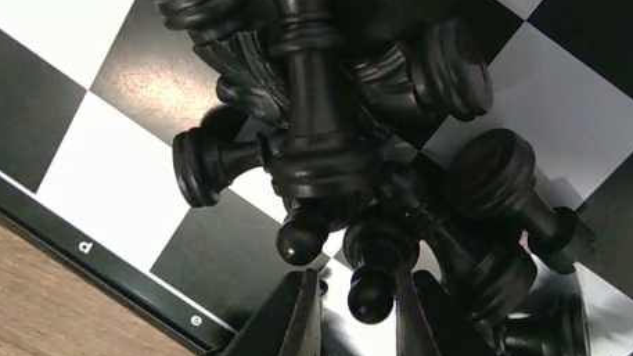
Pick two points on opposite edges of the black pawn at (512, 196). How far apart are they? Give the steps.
Actual size ≈ 2.9 cm
Endpoints: (463, 147), (576, 259)
Size in the image = √((576 − 463)² + (259 − 147)²) = 159 px
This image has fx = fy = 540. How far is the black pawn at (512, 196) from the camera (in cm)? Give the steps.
Distance from the camera = focal length × actual size ÷ size in the image = 540 × 2.9 ÷ 159 = 9.8 cm
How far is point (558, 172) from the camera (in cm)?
10.4
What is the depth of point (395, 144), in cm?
10.7
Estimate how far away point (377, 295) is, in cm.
9.5
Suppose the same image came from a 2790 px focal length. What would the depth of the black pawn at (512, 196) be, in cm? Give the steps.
Distance from the camera = focal length × actual size ÷ size in the image = 2790 × 2.9 ÷ 159 = 50.9 cm
